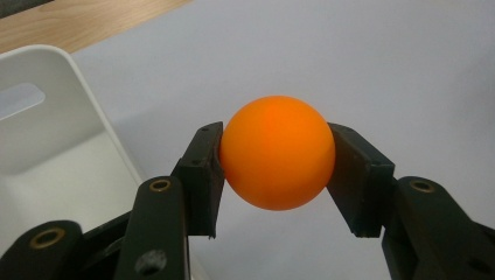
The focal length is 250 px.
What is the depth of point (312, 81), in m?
0.283
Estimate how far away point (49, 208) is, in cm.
20.0
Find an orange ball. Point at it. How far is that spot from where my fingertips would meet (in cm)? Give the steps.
Where the fingertips would meet: at (270, 154), depth ≈ 11.2 cm
Orange ball: at (277, 145), depth ≈ 8.3 cm
Forward = object depth - fingertip depth = 8.3 - 11.2 = -2.9 cm
Right of the fingertips ≈ -0.1 cm
Down from the fingertips ≈ -0.5 cm
Distance = √(forward² + right² + down²) = √((-2.9)² + (-0.1)² + (-0.5)²) = 2.9 cm
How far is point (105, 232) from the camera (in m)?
0.066
